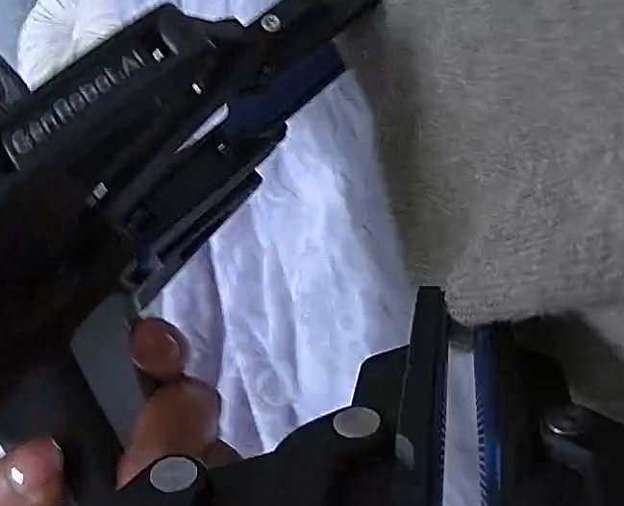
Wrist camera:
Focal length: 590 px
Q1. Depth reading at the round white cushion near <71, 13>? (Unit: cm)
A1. Around 111.7 cm.

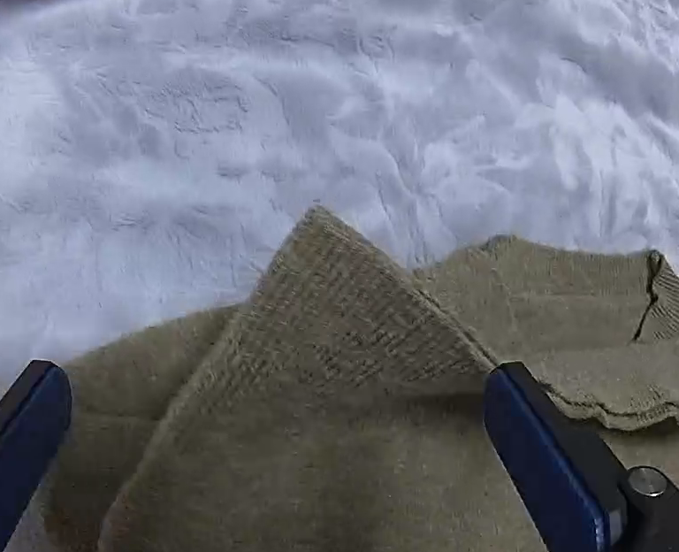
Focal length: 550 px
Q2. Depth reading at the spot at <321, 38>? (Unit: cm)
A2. Around 21.9 cm.

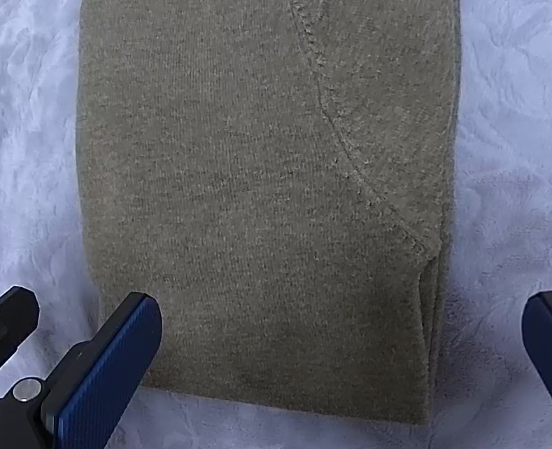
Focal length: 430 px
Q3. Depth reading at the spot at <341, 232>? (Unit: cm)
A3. Around 19.8 cm.

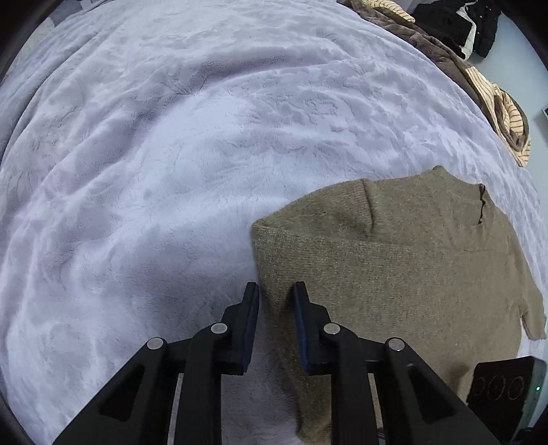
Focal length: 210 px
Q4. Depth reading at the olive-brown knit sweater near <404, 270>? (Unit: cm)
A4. Around 13.1 cm.

